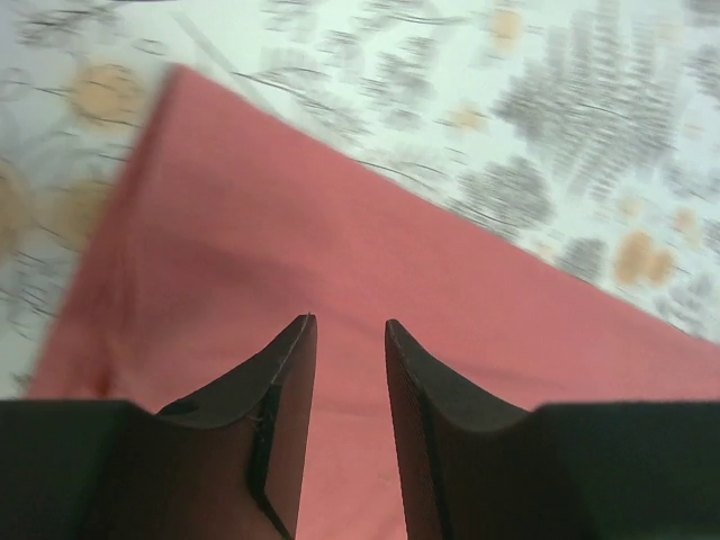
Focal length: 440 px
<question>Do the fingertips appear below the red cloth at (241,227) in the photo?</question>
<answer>Yes.</answer>
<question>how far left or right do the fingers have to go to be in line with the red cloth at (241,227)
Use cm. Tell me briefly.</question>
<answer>I'd say 4cm left.</answer>
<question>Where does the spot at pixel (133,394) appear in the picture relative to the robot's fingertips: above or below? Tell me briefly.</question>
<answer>In the picture, the spot at pixel (133,394) is below the robot's fingertips.</answer>
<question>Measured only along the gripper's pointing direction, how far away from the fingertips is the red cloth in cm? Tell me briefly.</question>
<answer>4cm or so.</answer>
